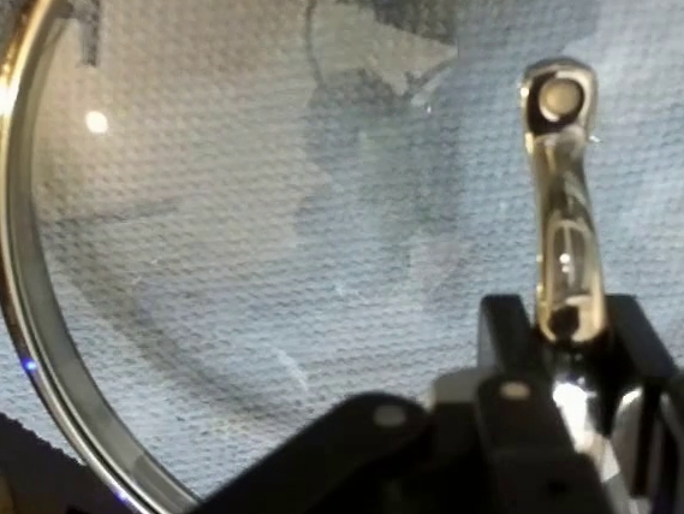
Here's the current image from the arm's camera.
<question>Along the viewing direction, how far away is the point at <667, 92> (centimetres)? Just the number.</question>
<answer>29.1</answer>
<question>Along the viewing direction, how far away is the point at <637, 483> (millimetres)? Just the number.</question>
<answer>139</answer>
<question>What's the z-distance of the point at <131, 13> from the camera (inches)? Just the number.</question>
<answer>10.7</answer>
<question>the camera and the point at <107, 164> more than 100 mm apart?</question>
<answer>Yep.</answer>
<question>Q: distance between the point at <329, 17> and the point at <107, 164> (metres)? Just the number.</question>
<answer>0.086</answer>
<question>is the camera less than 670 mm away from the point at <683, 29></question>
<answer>Yep.</answer>
